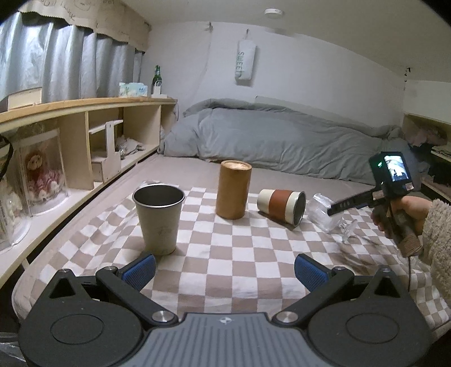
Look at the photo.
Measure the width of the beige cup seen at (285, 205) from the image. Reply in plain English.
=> 7.1 centimeters, roughly.
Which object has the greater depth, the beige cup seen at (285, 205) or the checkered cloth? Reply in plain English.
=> The beige cup.
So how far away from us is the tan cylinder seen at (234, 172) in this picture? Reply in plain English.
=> Maybe 43.5 centimeters.
